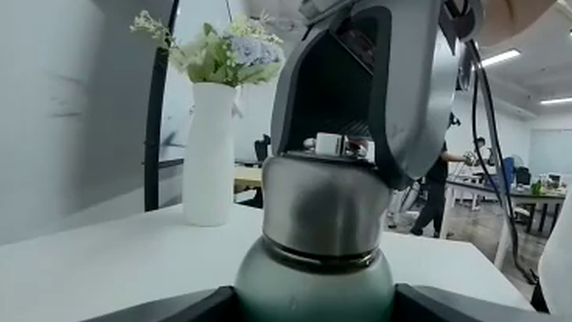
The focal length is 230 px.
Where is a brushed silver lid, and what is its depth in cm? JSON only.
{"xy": [324, 204], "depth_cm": 8.9}
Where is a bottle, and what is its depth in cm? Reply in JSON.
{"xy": [314, 283], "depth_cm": 8.6}
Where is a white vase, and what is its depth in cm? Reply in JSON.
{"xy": [207, 190], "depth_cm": 36.9}
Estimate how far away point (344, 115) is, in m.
0.17
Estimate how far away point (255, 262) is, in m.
0.10
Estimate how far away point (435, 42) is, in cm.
7.5
